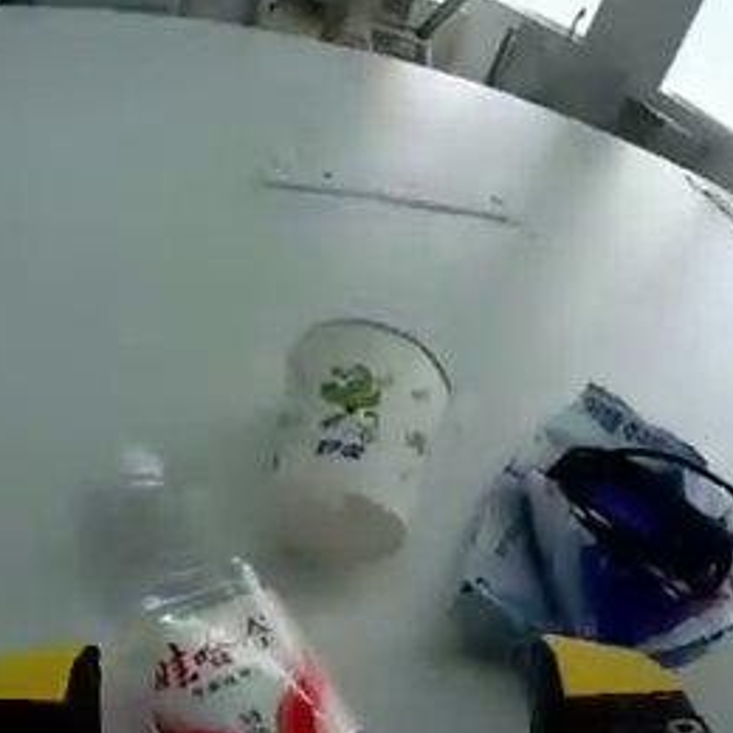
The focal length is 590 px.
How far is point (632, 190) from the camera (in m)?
0.898
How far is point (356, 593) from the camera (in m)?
0.226
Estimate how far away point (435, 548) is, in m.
0.253
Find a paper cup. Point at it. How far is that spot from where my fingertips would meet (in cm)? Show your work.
Where the fingertips would meet: pixel (306, 619), depth: about 12.4 cm
Paper cup: pixel (365, 410), depth: about 21.8 cm
Forward = object depth - fingertip depth = 21.8 - 12.4 = 9.4 cm
Right of the fingertips: about 2.0 cm
Down from the fingertips: about -4.3 cm
Straight-line distance = sqrt(forward^2 + right^2 + down^2) = sqrt(9.4^2 + 2.0^2 + (-4.3)^2) = 10.5 cm
